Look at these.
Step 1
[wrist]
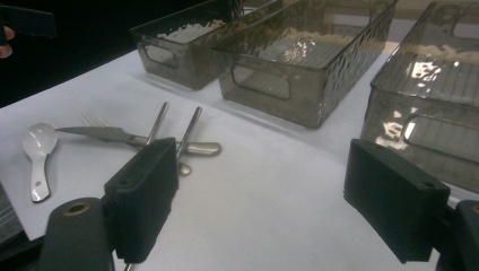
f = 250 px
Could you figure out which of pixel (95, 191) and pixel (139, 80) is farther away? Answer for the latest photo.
pixel (139, 80)
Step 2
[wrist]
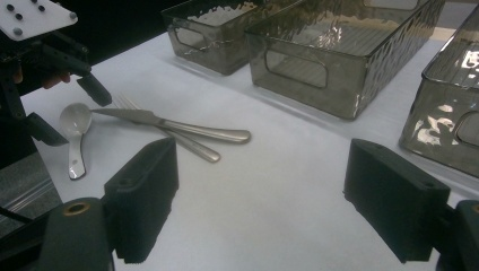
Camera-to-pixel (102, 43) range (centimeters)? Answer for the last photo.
97.0 cm
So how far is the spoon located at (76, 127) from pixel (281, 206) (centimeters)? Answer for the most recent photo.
29.3 cm
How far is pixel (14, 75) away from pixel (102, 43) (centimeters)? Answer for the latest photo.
86.3 cm
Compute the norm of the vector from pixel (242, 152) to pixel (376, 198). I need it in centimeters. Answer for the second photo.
18.1 cm
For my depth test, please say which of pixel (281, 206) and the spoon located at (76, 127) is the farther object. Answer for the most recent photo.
the spoon located at (76, 127)
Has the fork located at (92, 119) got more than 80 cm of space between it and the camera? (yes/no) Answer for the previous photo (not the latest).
no
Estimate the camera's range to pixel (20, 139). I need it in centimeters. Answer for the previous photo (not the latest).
31.8 cm
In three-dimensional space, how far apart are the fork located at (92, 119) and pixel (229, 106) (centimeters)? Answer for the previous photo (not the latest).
20.4 cm
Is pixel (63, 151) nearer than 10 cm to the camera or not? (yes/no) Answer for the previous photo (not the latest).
no
